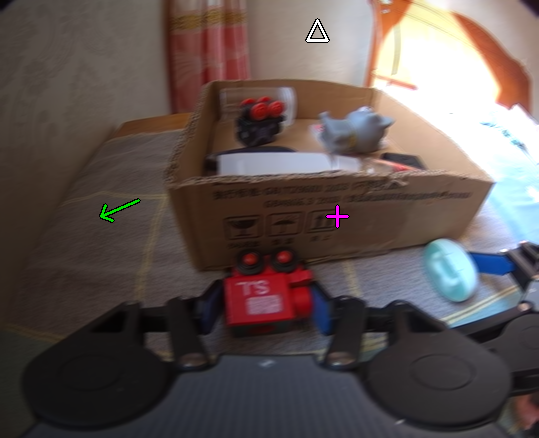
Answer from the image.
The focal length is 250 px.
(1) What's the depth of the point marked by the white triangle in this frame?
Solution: 102.0 centimeters
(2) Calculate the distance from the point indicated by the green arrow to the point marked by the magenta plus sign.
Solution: 20.6 centimeters
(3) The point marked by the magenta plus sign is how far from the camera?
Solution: 14.8 centimeters
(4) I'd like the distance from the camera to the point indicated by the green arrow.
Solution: 20.1 centimeters
